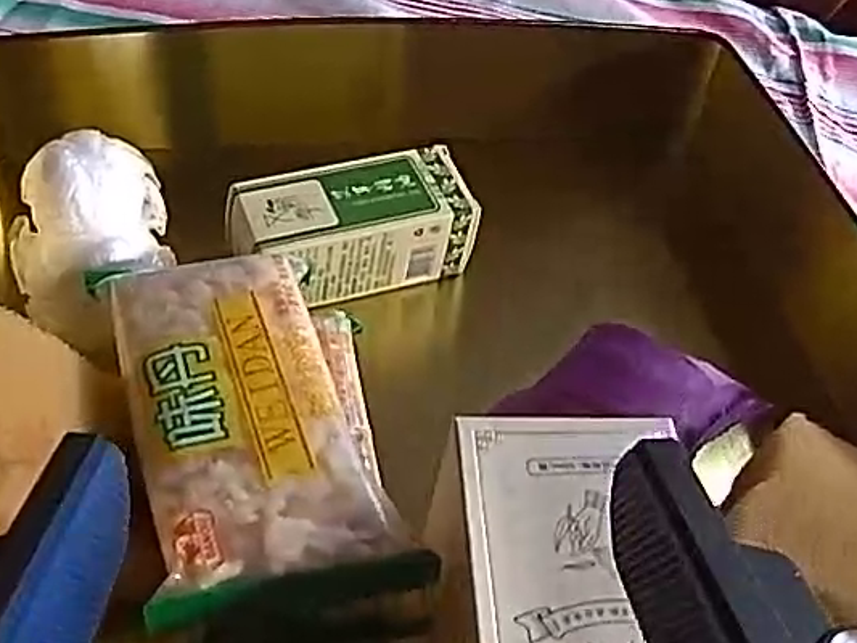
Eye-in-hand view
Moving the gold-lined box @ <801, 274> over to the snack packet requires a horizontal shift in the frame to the left.
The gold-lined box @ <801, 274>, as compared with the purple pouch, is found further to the right in the image.
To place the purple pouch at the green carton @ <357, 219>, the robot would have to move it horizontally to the left in the image.
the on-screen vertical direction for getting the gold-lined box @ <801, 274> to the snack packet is down
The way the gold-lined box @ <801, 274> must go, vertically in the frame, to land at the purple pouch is down.
